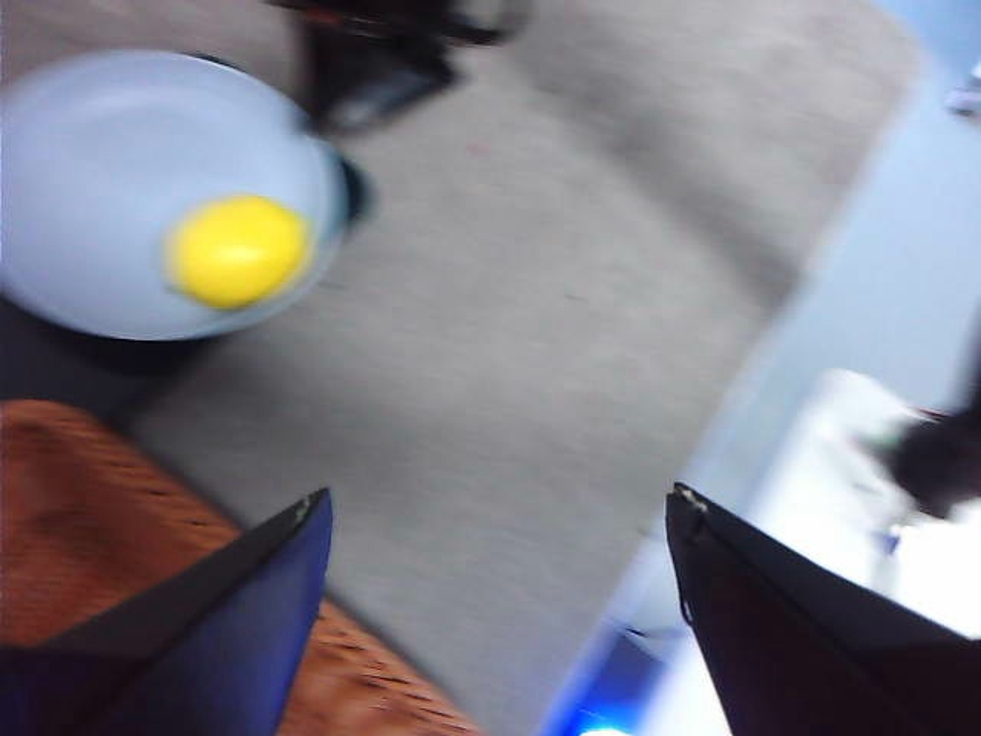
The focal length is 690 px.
- How far apart sideways are the gripper tips and the plate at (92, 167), and in what direction? No need to be exact.
- Maybe 26 cm to the left.
- How far apart sideways are the gripper tips and the lemon, and in what direction? No need to be exact.
- Maybe 15 cm to the left.
- How far apart sideways are the gripper tips and the basket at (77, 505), and in what direction? No need to be exact.
- Maybe 21 cm to the left.
- If the end effector travels 46 cm straight along where it's pointed, does it stop short of the lemon?
- No.
